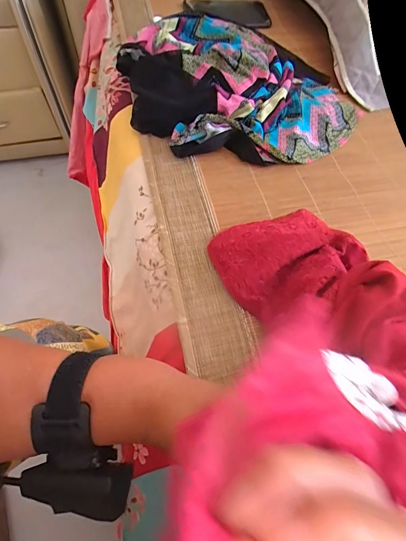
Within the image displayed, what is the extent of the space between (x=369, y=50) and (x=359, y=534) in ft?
1.788

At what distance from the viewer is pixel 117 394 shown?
0.196 meters

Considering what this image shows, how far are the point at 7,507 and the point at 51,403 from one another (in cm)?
52.8

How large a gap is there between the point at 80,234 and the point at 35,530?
0.782 m

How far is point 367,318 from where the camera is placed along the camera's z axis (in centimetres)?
23.1

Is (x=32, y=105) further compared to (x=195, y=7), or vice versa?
(x=32, y=105)

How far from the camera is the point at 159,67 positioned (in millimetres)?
420

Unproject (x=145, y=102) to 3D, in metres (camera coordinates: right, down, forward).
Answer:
(-0.072, -0.213, 0.411)

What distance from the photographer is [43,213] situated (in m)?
1.045

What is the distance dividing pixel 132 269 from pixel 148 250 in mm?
51

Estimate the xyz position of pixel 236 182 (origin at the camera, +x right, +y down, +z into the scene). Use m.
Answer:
(0.039, -0.102, 0.380)

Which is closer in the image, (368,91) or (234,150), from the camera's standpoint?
(234,150)

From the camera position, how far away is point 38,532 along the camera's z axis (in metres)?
0.545

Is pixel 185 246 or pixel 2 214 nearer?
pixel 185 246

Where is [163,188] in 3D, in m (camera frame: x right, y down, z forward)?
(-0.044, -0.093, 0.367)

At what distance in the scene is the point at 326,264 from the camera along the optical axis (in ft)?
0.902

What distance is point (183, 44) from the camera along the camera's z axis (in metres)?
0.438

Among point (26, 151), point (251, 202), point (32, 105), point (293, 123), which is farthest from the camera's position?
point (26, 151)

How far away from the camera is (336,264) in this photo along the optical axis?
27.3 centimetres

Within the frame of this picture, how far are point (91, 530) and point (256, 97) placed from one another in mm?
735

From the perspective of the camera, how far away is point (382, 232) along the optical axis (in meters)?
0.359

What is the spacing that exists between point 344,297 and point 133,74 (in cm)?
38.3

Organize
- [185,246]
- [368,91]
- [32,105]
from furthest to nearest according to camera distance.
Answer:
[32,105], [368,91], [185,246]
